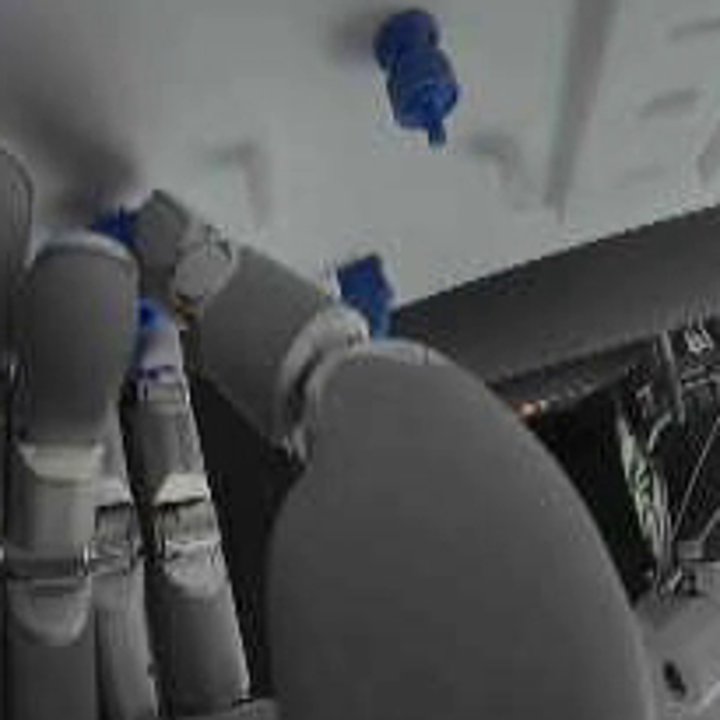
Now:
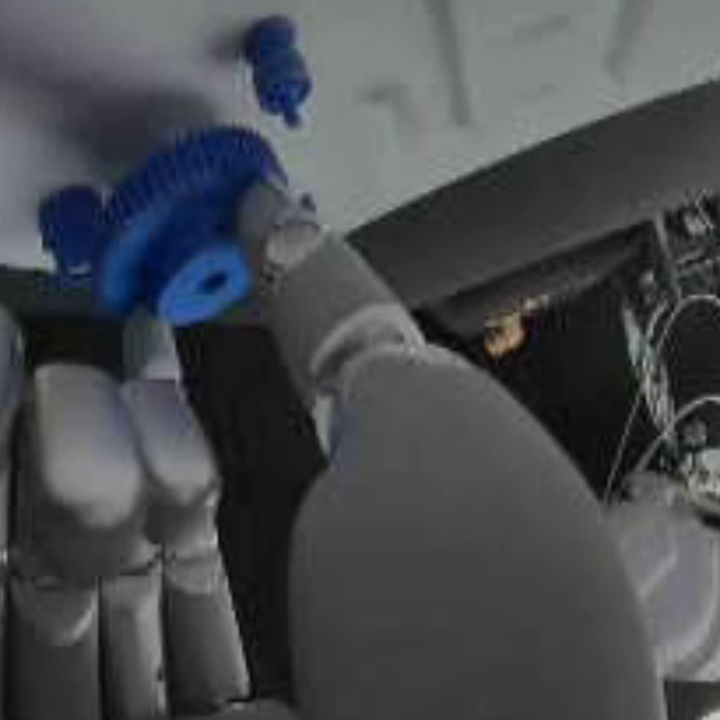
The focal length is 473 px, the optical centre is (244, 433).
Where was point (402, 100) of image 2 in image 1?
[510, 159]
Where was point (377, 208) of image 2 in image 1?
[439, 284]
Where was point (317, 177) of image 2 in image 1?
[401, 237]
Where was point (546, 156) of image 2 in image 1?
[604, 252]
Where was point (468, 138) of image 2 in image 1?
[551, 219]
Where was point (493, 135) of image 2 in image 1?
[572, 220]
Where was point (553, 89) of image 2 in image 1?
[648, 176]
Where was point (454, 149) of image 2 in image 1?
[537, 229]
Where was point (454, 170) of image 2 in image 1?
[523, 254]
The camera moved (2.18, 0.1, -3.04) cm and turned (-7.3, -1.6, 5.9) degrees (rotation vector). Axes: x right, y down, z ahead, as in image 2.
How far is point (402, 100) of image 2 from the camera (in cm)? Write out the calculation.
Same point in image 1: (510, 159)
Lens distortion: too large to triangulate
Depth by eye ≈ 14.2 cm
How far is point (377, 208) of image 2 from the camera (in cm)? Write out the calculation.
Same point in image 1: (439, 284)
Lens distortion: too large to triangulate
Depth by eye ≈ 23.5 cm
